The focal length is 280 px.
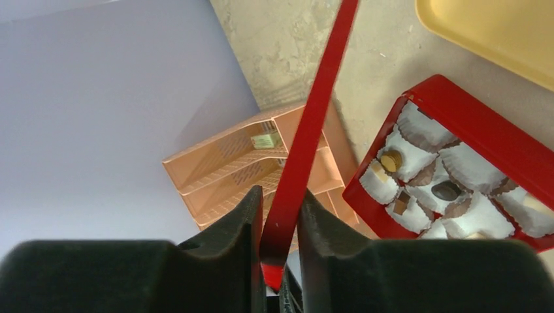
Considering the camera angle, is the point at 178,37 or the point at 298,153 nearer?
the point at 298,153

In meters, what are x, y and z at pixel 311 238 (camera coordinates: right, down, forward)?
(0.008, 0.022, 0.081)

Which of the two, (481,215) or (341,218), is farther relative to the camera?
(341,218)

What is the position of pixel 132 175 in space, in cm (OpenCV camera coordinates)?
(-35.4, 3.4, 66.6)

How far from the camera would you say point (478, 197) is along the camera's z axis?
34.2 cm

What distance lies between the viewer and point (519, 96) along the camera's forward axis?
27.0 cm

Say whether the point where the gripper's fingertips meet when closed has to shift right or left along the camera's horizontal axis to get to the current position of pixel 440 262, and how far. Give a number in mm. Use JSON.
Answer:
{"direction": "right", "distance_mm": 20}

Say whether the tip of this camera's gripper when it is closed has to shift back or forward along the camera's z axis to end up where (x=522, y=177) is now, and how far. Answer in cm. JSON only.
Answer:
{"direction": "forward", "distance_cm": 9.8}

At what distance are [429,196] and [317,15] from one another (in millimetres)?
316

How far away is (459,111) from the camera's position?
0.287 metres

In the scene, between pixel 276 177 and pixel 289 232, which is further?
pixel 276 177

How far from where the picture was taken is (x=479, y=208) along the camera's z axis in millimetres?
351

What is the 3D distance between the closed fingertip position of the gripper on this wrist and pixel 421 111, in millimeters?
243

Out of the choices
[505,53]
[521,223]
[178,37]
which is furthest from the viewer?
[178,37]

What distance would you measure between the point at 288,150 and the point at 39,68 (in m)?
0.550

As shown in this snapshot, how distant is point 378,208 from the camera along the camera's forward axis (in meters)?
0.491

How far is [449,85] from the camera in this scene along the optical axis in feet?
1.014

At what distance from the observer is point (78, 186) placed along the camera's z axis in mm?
618

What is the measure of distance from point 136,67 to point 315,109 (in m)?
0.680

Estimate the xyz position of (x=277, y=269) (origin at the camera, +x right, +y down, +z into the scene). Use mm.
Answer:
(-2, 44, 115)

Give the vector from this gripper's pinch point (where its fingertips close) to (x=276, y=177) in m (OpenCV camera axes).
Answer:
(-0.015, 0.028, 0.601)

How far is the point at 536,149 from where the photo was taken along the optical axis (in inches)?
10.58

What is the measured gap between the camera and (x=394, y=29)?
34.1 centimetres

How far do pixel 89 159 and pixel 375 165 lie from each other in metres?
0.605

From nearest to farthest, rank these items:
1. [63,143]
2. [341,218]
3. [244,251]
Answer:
[244,251]
[341,218]
[63,143]

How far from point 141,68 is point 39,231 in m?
0.417
